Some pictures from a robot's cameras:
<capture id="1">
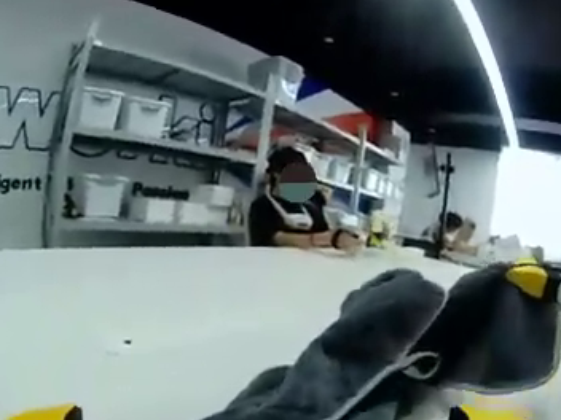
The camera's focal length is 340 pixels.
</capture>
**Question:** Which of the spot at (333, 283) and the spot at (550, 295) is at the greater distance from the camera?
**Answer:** the spot at (333, 283)

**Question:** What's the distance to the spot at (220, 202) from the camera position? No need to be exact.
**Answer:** 8 feet

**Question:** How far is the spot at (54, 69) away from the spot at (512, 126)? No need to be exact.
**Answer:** 17 feet

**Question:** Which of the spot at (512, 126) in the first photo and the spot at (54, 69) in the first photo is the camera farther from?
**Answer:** the spot at (512, 126) in the first photo

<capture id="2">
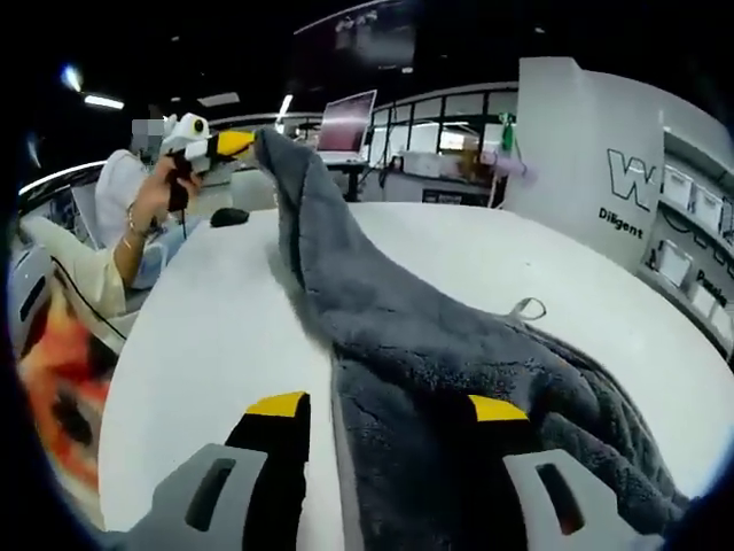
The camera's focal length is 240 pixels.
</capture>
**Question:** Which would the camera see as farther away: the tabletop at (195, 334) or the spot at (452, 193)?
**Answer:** the spot at (452, 193)

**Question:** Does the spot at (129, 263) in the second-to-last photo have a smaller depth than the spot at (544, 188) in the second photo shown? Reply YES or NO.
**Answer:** YES

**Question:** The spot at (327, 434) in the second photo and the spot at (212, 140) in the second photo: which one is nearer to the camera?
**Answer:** the spot at (327, 434) in the second photo

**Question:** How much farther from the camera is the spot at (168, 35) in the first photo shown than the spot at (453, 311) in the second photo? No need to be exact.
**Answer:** 8 feet

